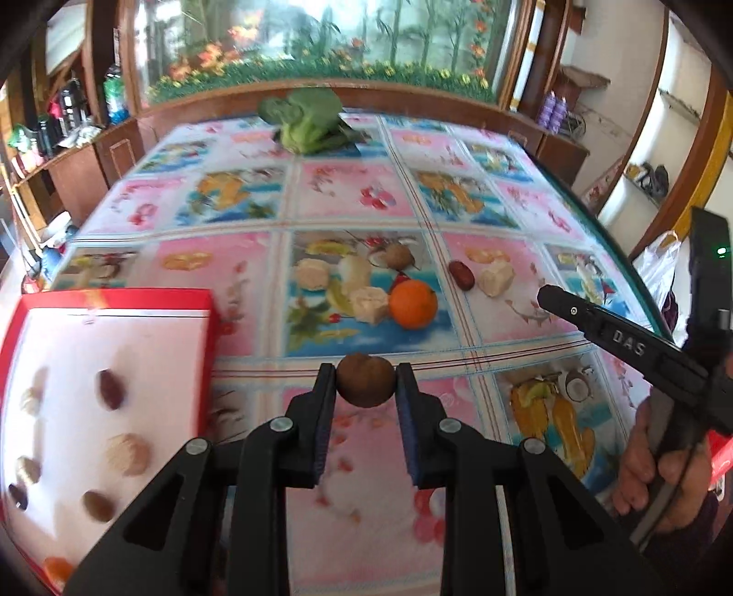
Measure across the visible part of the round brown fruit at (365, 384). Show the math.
Physical span ≈ 2.3 cm
Opposite edges: (365, 408), (366, 354)
Span in pixels = √((366 − 365)² + (408 − 354)²) = 54 px
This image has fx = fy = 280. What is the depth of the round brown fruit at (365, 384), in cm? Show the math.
Depth = focal length × physical span / span in pixels = 280 × 2.3 / 54 = 11.9 cm
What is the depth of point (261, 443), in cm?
6.8
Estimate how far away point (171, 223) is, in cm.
24.7
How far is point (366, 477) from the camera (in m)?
0.14
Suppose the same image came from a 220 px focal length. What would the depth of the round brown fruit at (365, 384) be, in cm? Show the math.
Depth = focal length × physical span / span in pixels = 220 × 2.3 / 54 = 9.4 cm
